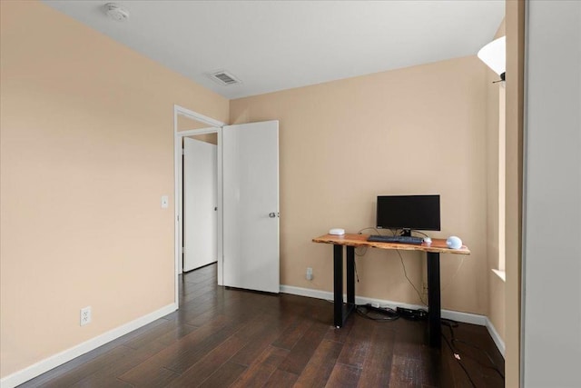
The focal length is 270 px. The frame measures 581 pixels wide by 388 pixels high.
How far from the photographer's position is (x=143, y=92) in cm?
266

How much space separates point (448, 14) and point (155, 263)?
3.42m

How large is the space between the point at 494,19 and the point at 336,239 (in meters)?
2.22

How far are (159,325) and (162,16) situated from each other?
273cm

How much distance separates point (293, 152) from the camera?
11.4 ft

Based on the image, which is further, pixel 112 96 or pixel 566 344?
pixel 112 96

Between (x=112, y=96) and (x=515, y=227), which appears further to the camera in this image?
(x=112, y=96)

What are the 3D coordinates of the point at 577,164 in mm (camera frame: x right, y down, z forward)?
(593, -60, 553)

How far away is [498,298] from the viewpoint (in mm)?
2232

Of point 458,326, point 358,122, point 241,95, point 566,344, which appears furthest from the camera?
point 241,95

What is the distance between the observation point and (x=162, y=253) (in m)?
2.85

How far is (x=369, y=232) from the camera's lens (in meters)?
3.05

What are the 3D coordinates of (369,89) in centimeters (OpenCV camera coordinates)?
(90, -119, 306)

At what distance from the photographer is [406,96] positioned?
290 cm

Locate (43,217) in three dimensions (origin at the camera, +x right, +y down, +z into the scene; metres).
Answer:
(-1.78, 0.17, 1.93)

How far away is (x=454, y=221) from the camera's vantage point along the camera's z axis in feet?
8.89

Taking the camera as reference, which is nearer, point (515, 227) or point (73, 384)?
point (515, 227)

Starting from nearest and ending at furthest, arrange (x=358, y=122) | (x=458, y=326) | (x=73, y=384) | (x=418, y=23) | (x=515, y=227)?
1. (x=515, y=227)
2. (x=73, y=384)
3. (x=418, y=23)
4. (x=458, y=326)
5. (x=358, y=122)

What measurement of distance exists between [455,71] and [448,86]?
154 mm

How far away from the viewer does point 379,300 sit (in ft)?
9.86

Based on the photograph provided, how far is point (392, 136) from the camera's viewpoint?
117 inches

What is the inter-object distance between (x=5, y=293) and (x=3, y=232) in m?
0.40

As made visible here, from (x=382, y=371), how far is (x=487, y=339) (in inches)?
45.2
